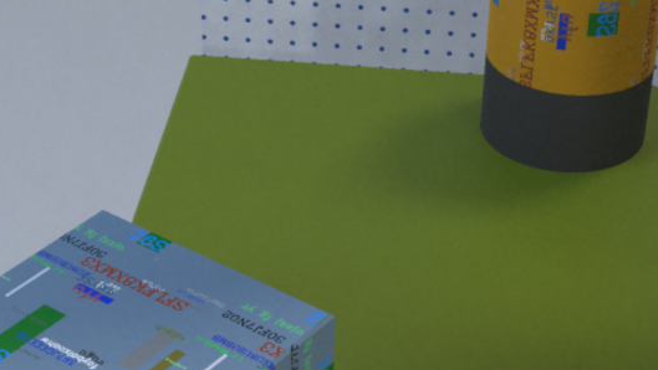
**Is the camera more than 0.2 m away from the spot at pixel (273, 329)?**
yes

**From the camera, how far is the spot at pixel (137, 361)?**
Roughly 0.380 m.

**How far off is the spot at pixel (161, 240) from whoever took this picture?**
I'd estimate 0.419 m.

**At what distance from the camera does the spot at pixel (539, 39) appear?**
That's 0.769 m.

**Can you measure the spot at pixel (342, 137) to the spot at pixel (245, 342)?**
They're about 0.439 m apart.

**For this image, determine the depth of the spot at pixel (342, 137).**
0.822 m, roughly.

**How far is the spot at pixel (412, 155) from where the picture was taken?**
Around 0.809 m.

